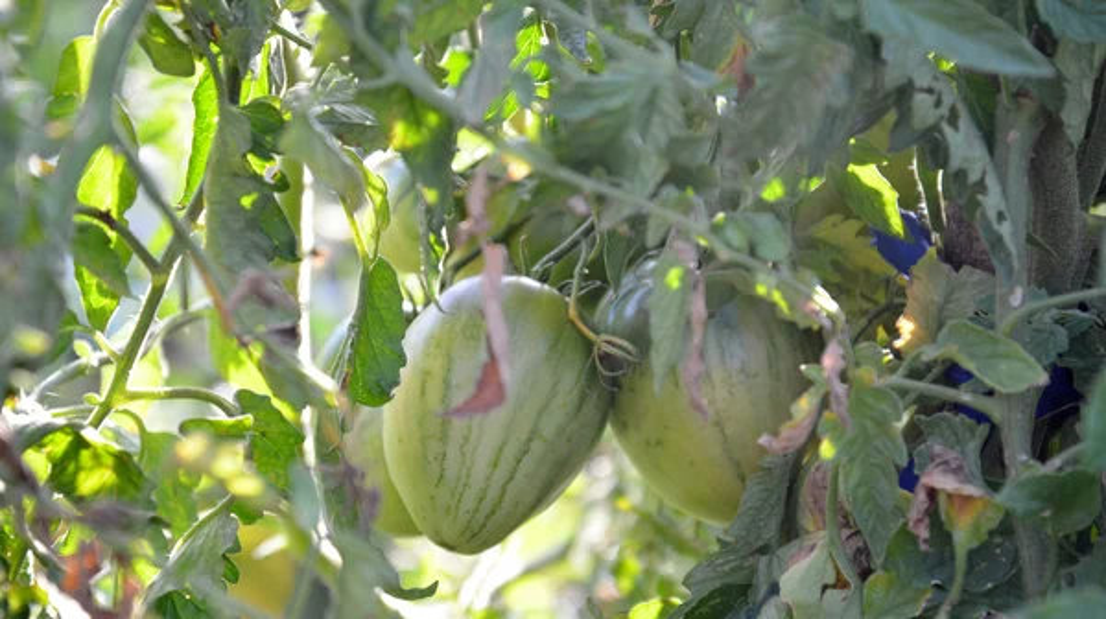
[request] the green leaf at x=957, y=153 vs the branch at x=181, y=397, which is further away
[reply] the branch
[request] Could you check which is nearer to the camera, the sunlit leaf at x=376, y=336 or the spot at pixel x=797, y=83?
[reply] the spot at pixel x=797, y=83
[request] How far from the camera would you say the large green tomato at x=498, y=432 is in centimeters?
[reply] 75.3 cm
[request] What depth does the camera see the spot at pixel x=622, y=120 at in centimeters?
[reply] 56.7 cm
